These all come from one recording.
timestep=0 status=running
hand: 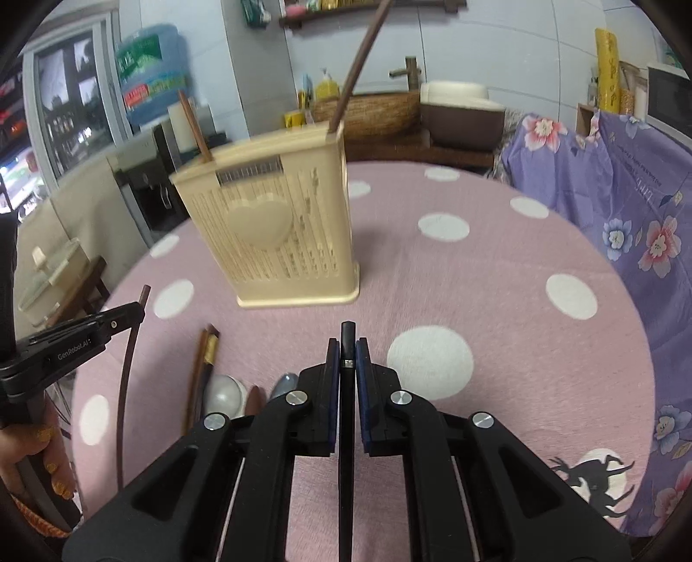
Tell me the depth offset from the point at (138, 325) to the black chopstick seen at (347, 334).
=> -4.1 centimetres
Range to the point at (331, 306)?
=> 26.1 centimetres
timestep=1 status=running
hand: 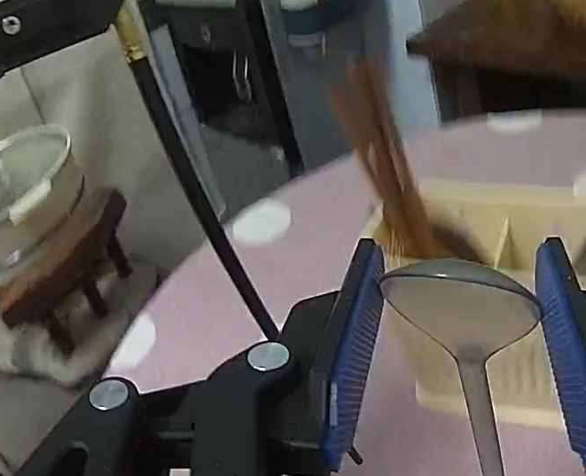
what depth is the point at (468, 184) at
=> 56.9 centimetres
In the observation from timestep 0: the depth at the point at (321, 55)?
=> 85.6 centimetres
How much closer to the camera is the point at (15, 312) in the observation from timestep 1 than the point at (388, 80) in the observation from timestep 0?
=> 25.1 centimetres
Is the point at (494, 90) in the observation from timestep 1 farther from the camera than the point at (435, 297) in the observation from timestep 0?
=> yes
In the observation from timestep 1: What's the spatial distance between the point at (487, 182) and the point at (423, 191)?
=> 26.1 centimetres
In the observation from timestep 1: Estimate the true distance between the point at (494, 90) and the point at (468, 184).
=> 46.5 centimetres
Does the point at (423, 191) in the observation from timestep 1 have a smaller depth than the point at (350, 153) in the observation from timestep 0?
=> yes
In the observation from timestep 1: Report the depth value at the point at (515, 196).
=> 30.7 centimetres
